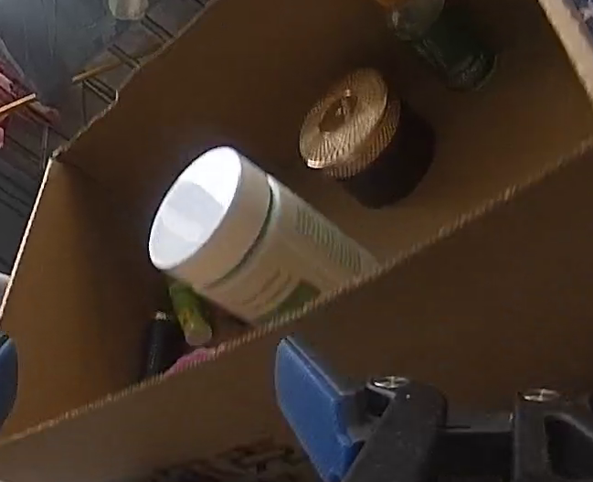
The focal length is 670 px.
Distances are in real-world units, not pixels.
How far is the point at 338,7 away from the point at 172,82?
109mm

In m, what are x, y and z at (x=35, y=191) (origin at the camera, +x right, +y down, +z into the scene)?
(-0.641, -0.120, 1.603)

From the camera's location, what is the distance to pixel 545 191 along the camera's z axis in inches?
5.97

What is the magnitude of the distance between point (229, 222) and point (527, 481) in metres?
0.188

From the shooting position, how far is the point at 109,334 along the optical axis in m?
0.409

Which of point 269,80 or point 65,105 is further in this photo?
point 65,105

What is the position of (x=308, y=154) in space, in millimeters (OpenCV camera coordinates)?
(6, -44, 349)

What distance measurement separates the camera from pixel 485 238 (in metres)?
0.162

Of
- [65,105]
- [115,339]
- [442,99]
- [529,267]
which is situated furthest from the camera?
[65,105]

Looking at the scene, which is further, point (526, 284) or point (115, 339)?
point (115, 339)

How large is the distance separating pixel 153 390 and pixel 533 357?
125 mm

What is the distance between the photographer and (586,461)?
84mm

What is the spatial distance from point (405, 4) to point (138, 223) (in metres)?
0.244

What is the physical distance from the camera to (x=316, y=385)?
0.111m

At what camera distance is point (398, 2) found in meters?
0.317

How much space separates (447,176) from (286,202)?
0.355 feet

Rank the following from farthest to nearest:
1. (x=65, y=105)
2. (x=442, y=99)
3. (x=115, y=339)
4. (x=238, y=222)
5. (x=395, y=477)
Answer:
(x=65, y=105) > (x=115, y=339) > (x=442, y=99) > (x=238, y=222) > (x=395, y=477)

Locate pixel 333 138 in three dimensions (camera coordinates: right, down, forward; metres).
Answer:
(0.019, -0.051, 0.343)

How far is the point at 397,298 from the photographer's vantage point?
7.13 inches

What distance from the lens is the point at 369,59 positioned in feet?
1.217

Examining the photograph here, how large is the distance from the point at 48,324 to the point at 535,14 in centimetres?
32.2

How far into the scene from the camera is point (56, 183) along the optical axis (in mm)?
424

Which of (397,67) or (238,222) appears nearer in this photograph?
(238,222)
